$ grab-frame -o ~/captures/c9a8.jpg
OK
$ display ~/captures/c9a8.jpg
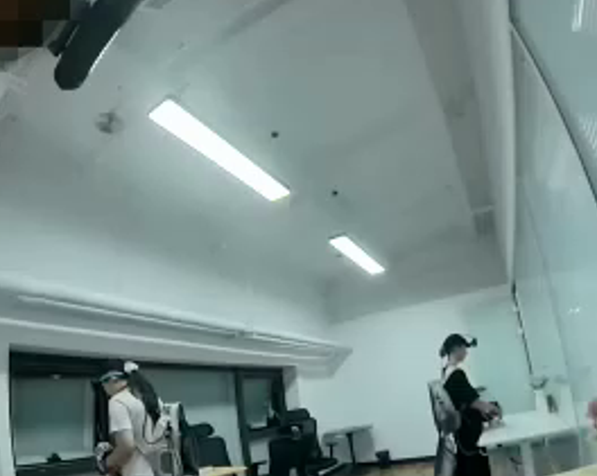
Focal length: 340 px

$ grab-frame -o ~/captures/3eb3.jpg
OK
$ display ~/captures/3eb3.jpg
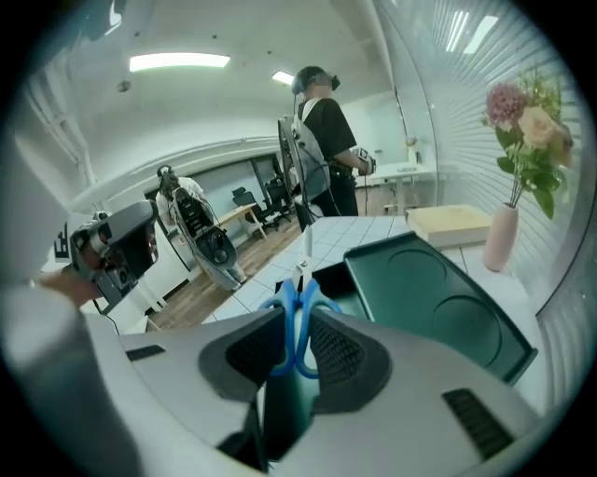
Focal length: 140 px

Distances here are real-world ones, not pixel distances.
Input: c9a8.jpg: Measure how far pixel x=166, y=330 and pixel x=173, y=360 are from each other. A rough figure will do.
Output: 0.4 metres
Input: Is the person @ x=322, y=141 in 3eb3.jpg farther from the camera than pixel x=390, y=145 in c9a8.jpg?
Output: no
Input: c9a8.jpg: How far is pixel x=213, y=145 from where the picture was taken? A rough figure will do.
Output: 2.5 metres
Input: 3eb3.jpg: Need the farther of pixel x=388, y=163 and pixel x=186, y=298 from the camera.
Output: pixel x=388, y=163
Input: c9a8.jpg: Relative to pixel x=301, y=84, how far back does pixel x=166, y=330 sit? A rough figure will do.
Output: 0.5 metres
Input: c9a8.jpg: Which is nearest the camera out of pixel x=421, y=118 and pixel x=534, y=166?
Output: pixel x=534, y=166
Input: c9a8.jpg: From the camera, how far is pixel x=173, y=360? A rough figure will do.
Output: 3.5 metres
